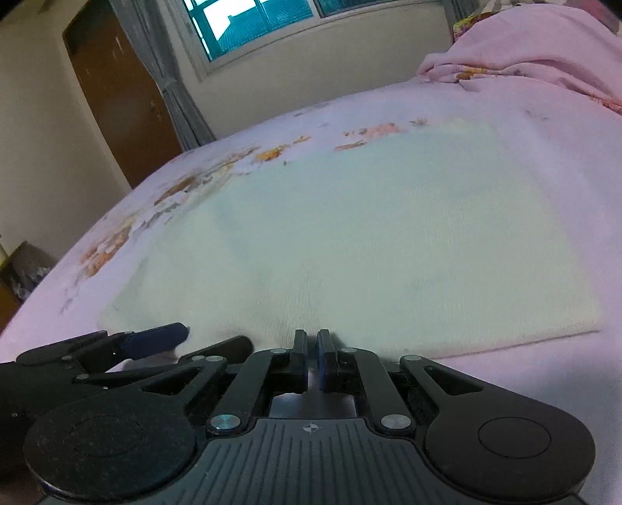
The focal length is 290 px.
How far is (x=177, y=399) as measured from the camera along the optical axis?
0.06 m

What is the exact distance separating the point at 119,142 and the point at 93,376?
2685 millimetres

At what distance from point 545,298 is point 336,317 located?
109mm

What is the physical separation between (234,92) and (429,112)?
1640 mm

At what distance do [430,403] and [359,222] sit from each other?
0.523 ft

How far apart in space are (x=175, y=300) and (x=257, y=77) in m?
1.76

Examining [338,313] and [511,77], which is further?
[511,77]

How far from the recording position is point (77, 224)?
1827 mm

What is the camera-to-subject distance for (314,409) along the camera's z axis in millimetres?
112

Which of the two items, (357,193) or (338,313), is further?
(357,193)

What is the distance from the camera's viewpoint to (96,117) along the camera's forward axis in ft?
5.98

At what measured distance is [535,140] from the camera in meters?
0.21

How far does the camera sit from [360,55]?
128.6 cm

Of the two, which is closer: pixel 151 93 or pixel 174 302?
pixel 174 302

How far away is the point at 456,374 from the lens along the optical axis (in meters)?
0.07

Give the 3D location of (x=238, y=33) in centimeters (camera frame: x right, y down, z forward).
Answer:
(-46.9, -151.3, 137.8)

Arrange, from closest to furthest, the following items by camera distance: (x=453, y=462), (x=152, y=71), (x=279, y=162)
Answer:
(x=453, y=462), (x=279, y=162), (x=152, y=71)

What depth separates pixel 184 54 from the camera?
1443 mm

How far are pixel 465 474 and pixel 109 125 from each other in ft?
9.42

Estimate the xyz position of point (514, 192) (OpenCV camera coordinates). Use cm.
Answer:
(15.0, -5.6, 17.1)

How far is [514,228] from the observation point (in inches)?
5.74

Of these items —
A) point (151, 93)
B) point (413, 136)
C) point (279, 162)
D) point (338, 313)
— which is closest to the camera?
point (338, 313)

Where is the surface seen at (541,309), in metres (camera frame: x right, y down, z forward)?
(0.107, 0.019, 0.103)
